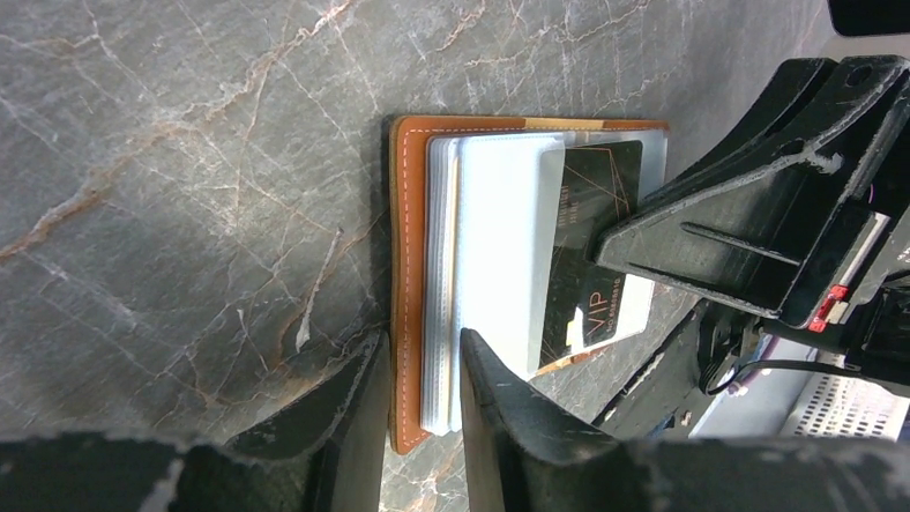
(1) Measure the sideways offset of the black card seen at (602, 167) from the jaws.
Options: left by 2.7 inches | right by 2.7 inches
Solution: right by 2.7 inches
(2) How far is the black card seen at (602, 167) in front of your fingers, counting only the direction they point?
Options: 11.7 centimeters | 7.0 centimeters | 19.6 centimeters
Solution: 7.0 centimeters
